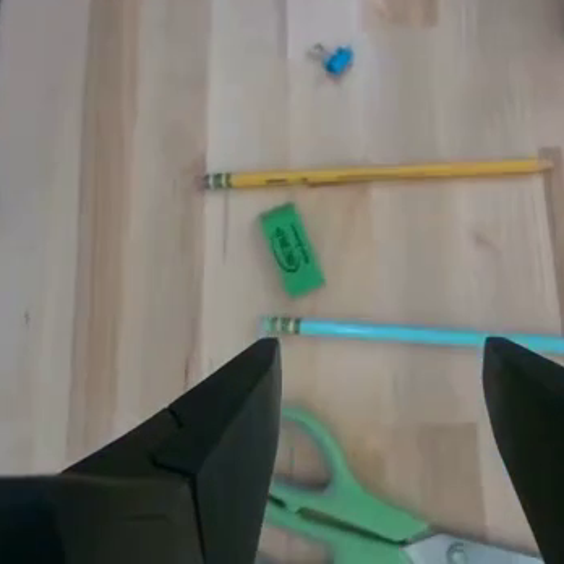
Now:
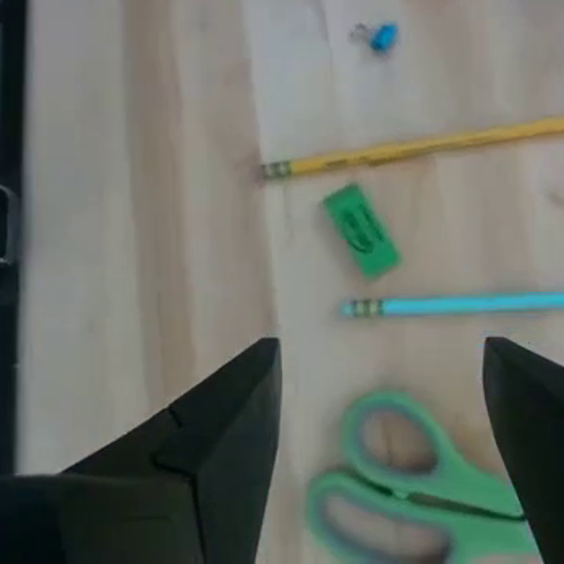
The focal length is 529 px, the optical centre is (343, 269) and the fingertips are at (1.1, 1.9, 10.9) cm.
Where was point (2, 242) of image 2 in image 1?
out of view
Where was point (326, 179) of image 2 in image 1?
[265, 195]
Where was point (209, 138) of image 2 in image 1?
[159, 142]
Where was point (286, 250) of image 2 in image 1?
[217, 261]
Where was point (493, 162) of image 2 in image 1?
[427, 197]
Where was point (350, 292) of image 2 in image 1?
[272, 309]
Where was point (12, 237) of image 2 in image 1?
out of view
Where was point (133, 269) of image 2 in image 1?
[72, 265]
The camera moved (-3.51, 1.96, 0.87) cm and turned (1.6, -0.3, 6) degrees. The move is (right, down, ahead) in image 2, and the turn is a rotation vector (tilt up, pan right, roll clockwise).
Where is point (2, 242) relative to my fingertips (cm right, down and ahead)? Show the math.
Same point in image 1: out of view, so can't triangulate
Depth ≈ 27.3 cm
Right of the camera ≈ -17.8 cm
Down from the camera ≈ -1.4 cm
From the fingertips = (right, down, depth) − fingertips = (-17.8, -1.4, 27.3) − (1.1, 1.9, 10.9) = (-18.9, -3.3, 16.4) cm
Between the fingers? no
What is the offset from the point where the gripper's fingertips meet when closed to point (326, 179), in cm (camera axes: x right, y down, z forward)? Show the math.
Same point in image 1: (265, 195)
Lens distortion: small
Corrected for the turn = (265, 195) rotated by (-1.6, 0.3, -6) degrees = (262, 218)
Disparity in x = 262 − 326 = -64 px
Pixels from centre = 262 − 343 = -81 px
Depth = (focal length × move right − pixels from centre × move ahead) / disparity = (529 × (-3.51) − (-81) × 0.87) / (-64) = (-1856.79 − (-70.47)) / (-64) = -1786.32 / (-64) = 27.9 cm
Right of the camera = (x − centre x) × depth / focal length = (326 − 343) × 27.9 / 529 = -0.9 cm
Down from the camera = (y − centre y) × depth / focal length = (179 − 269) × 27.9 / 529 = -4.7 cm
From the fingertips = (right, down, depth) − fingertips = (-0.9, -4.7, 27.9) − (1.1, 1.9, 10.9) = (-2.0, -6.6, 17.0) cm
Between the fingers? no
